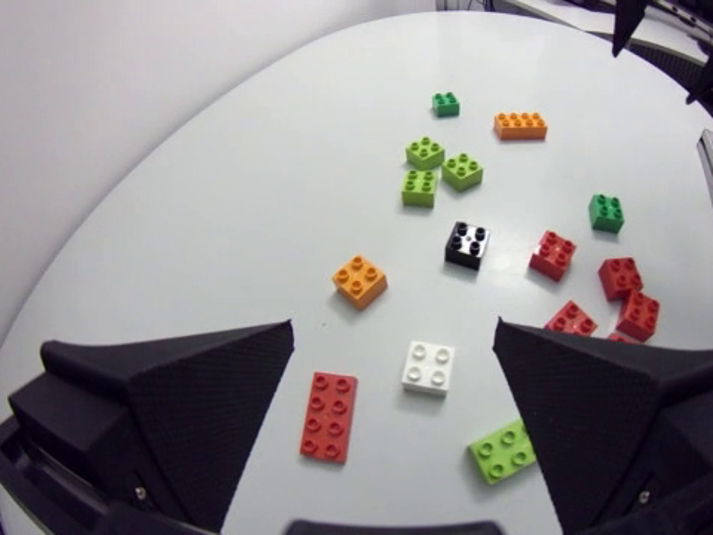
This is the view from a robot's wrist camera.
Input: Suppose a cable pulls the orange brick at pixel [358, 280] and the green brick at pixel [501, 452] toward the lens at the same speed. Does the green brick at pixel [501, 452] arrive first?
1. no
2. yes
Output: 2
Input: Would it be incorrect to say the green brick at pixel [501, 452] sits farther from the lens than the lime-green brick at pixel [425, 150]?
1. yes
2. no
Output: 1
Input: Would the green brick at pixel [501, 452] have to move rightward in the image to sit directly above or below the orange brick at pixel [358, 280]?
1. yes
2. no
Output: 2
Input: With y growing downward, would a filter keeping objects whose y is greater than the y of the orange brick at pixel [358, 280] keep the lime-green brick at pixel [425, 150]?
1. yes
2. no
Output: 2
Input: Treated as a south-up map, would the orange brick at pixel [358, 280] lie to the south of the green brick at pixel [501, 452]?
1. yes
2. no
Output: 1
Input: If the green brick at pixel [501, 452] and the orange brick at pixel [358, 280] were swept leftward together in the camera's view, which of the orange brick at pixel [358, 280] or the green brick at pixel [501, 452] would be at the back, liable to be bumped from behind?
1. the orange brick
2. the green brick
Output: 2
